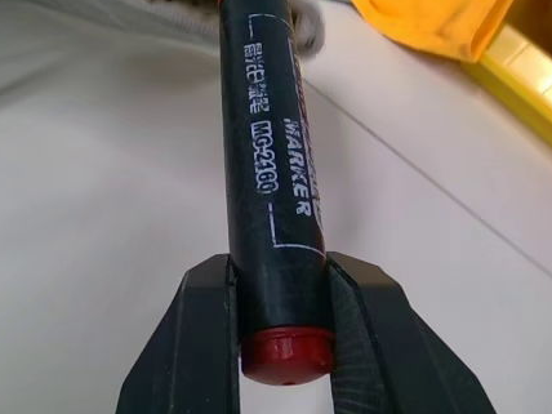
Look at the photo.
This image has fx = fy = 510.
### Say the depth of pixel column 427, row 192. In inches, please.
11.2 in

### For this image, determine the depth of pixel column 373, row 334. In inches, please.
2.8 in

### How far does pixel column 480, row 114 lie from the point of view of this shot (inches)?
13.9 in

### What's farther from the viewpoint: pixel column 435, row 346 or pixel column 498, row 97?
pixel column 498, row 97

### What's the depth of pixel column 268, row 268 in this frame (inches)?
3.6 in

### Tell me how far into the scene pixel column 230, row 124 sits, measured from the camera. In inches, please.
4.3 in

